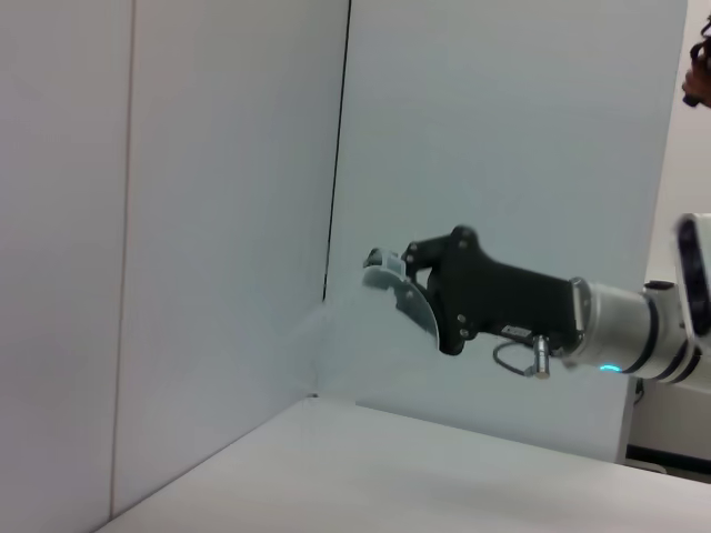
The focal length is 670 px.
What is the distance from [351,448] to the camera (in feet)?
2.614

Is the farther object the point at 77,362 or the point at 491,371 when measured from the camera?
the point at 491,371

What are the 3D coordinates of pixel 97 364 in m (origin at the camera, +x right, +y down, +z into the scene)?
(-0.206, 0.078, 0.559)

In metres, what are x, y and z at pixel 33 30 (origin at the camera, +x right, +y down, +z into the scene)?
(-0.212, -0.162, 0.461)

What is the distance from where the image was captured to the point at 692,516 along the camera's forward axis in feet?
2.266

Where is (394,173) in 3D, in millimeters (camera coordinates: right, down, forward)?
(62, -127, 896)

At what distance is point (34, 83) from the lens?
468 mm

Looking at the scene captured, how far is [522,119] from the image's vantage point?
2.700 ft

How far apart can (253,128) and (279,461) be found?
14.35 inches

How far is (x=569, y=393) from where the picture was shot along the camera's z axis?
0.835m

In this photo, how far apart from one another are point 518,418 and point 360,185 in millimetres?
366

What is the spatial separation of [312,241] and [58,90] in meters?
0.454

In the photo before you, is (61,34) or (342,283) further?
(342,283)

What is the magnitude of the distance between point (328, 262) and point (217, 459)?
1.059ft

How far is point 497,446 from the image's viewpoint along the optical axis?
2.736ft

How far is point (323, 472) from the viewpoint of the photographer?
726 millimetres

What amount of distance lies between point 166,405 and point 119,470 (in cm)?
7.3

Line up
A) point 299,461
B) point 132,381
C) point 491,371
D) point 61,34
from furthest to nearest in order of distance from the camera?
point 491,371, point 299,461, point 132,381, point 61,34

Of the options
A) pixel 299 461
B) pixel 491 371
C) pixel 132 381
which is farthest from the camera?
pixel 491 371

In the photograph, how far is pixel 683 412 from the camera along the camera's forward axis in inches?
101.40

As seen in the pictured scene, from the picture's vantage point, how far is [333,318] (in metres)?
0.955

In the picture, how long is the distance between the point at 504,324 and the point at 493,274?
0.132 ft

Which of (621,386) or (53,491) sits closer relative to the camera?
(53,491)
